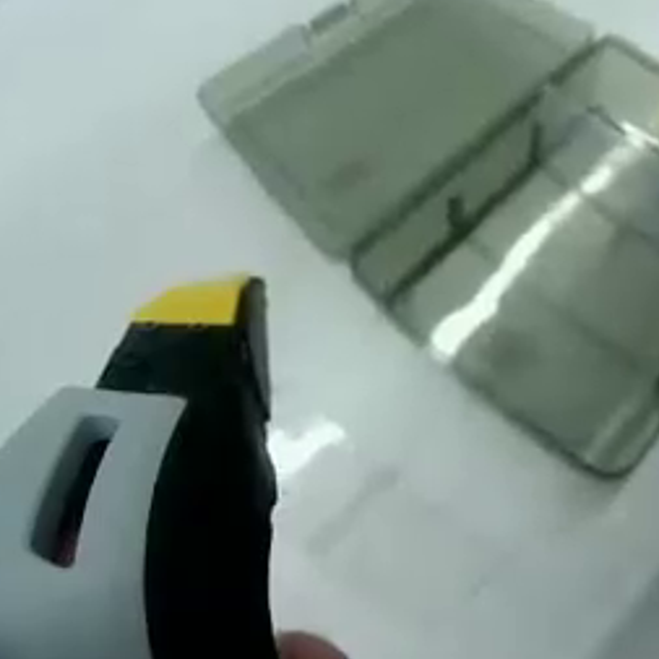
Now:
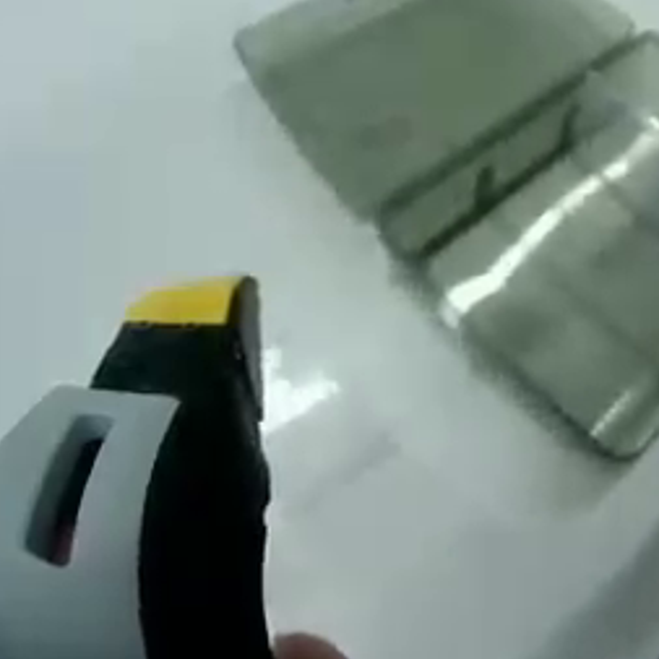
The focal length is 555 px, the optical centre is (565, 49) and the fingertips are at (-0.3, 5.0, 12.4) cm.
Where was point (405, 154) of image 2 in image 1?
[373, 191]
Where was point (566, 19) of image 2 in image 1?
[522, 34]
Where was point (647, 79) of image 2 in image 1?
[609, 85]
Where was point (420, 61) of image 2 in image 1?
[382, 93]
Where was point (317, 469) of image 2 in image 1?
[321, 514]
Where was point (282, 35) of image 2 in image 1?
[245, 82]
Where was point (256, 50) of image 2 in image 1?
[220, 101]
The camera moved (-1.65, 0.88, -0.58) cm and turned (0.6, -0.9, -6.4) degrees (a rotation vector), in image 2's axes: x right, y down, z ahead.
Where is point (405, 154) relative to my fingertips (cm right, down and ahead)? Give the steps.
In image 1: (373, 191)
Lens distortion: too large to triangulate
Estimated depth ≈ 21.5 cm
Right of the camera ≈ -6.5 cm
Down from the camera ≈ 4.2 cm
Offset = (right, down, depth) - fingertips = (-6.5, 4.2, 21.5) - (-0.3, 5.0, 12.4) = (-6.2, -0.8, 9.1) cm
Between the fingers? no
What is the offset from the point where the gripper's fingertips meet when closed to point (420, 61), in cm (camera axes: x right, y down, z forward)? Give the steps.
In image 1: (382, 93)
Lens distortion: too large to triangulate
Estimated depth ≈ 26.5 cm
Right of the camera ≈ -7.1 cm
Down from the camera ≈ 0.6 cm
Offset = (right, down, depth) - fingertips = (-7.1, 0.6, 26.5) - (-0.3, 5.0, 12.4) = (-6.8, -4.4, 14.1) cm
Between the fingers? no
